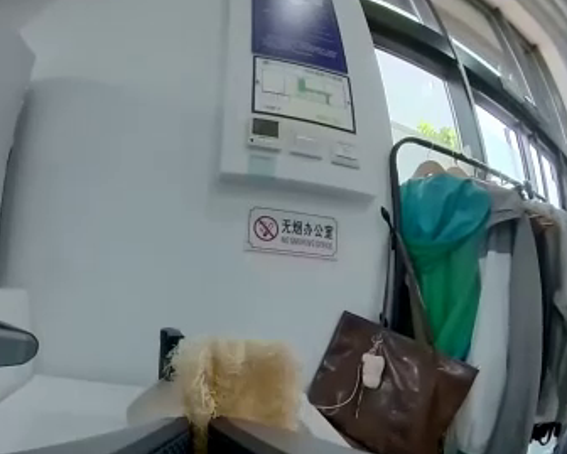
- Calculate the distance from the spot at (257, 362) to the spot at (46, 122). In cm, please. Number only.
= 83.4
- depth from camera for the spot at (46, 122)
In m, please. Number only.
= 0.517
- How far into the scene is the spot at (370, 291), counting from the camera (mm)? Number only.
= 707
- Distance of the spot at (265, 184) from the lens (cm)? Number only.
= 68.5
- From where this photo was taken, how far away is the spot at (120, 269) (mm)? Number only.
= 519
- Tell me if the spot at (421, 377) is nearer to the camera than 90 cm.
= yes
